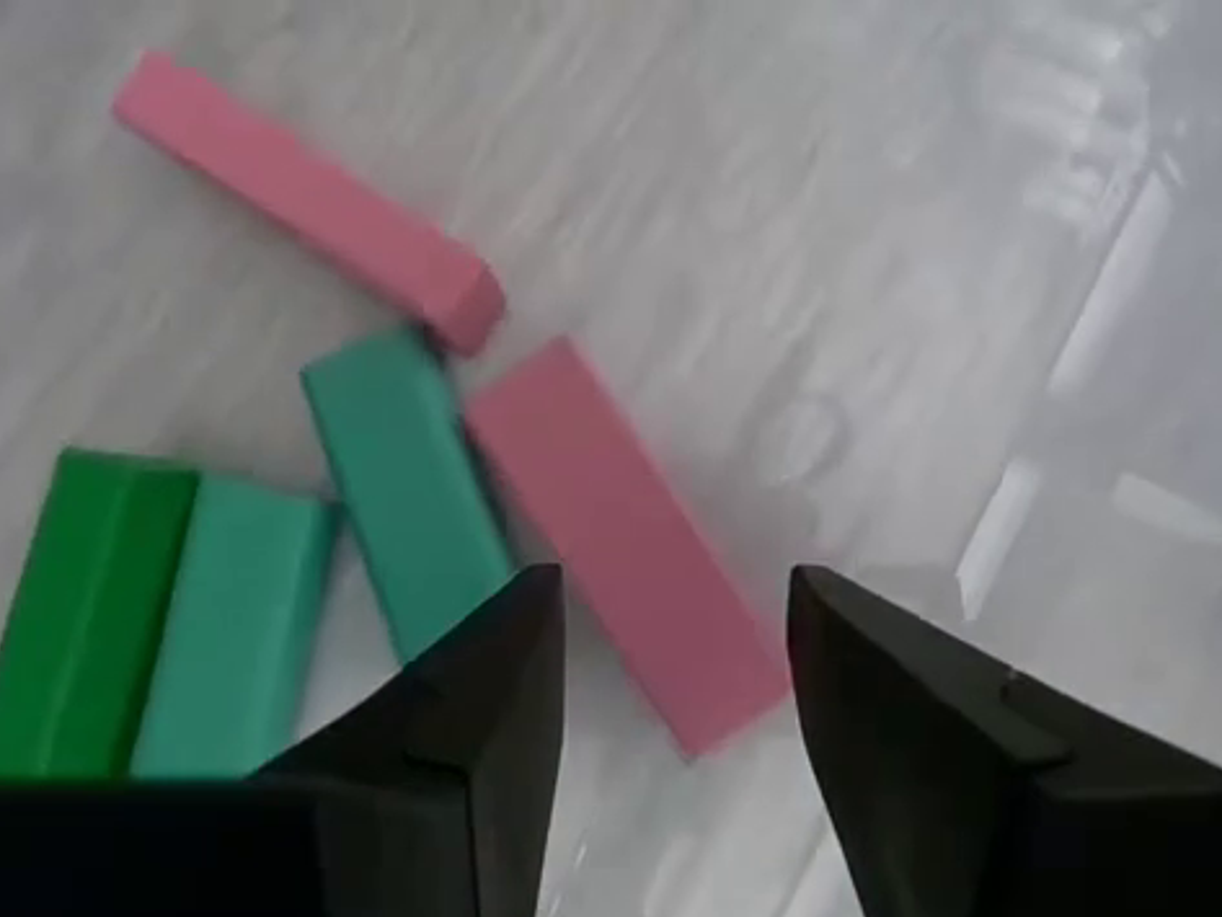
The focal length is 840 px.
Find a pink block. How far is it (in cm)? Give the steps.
Pixel: (386, 246)
Endpoints: (132, 73), (494, 321)
Apparent size = √((494 − 132)² + (321 − 73)²) = 439 px
Actual size ≈ 8.0 cm
Depth = focal length × actual size ÷ apparent size = 840 × 8.0 ÷ 439 = 15.3 cm
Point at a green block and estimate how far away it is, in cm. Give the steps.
Pixel: (58, 719)
Endpoints: (14, 605), (155, 647)
Apparent size = √((155 − 14)² + (647 − 605)²) = 147 px
Actual size ≈ 2.5 cm
Depth = focal length × actual size ÷ apparent size = 840 × 2.5 ÷ 147 = 14.3 cm
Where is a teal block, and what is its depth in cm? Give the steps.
Pixel: (231, 672)
Endpoints: (167, 623), (308, 657)
Apparent size = √((308 − 167)² + (657 − 623)²) = 145 px
Actual size ≈ 2.6 cm
Depth = focal length × actual size ÷ apparent size = 840 × 2.6 ÷ 145 = 15.1 cm
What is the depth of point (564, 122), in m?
0.170
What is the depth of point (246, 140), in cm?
15.0
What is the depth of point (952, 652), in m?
0.078
